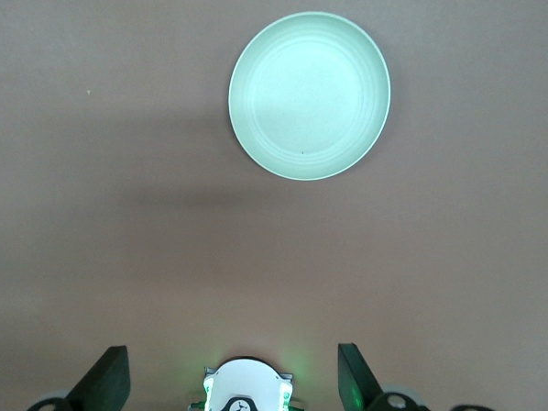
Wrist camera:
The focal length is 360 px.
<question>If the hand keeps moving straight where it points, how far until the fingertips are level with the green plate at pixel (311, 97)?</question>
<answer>37.2 cm</answer>
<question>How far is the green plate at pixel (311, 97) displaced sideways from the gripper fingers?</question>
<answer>right by 9.2 cm</answer>
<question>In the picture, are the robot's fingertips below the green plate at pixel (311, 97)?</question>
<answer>yes</answer>
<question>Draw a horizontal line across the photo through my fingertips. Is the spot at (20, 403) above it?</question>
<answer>no</answer>
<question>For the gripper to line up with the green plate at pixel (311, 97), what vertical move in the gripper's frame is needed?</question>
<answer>up by 19.7 cm</answer>
